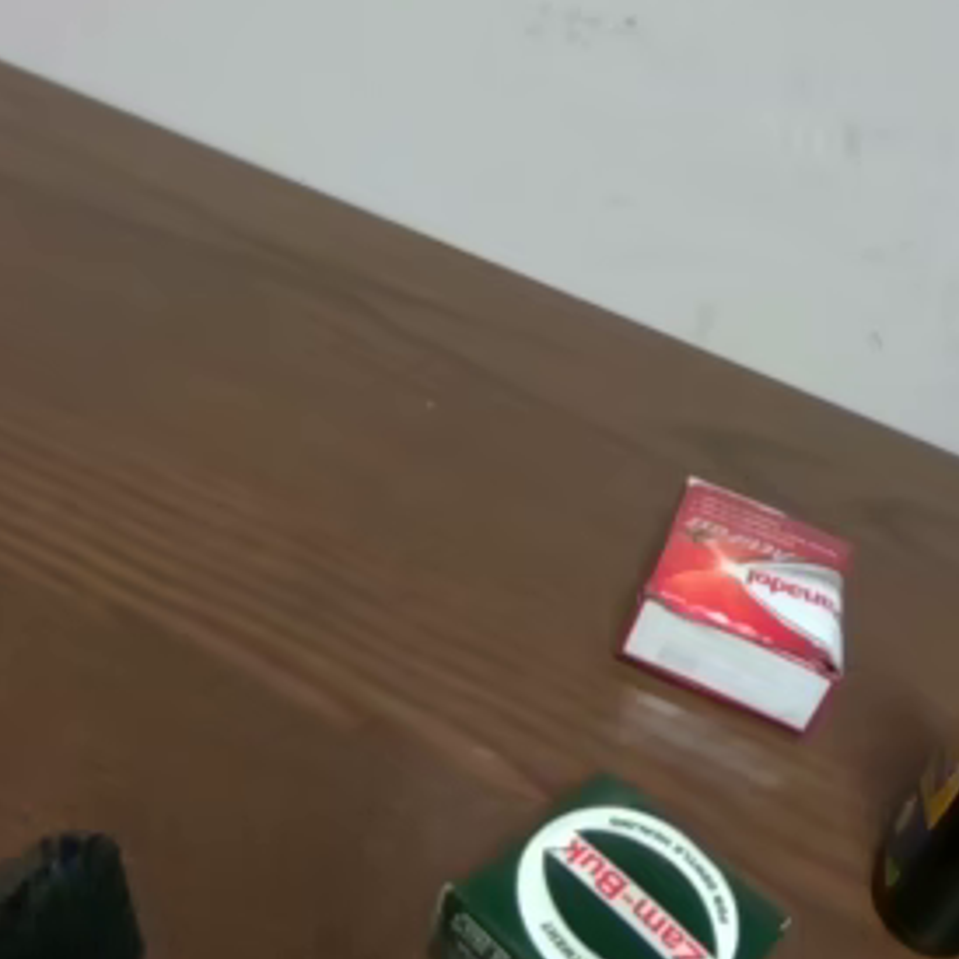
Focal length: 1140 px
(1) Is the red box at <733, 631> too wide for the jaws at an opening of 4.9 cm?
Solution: Yes
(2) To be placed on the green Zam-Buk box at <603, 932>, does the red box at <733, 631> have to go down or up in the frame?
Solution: Down
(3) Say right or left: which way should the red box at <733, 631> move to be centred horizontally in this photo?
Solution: Left
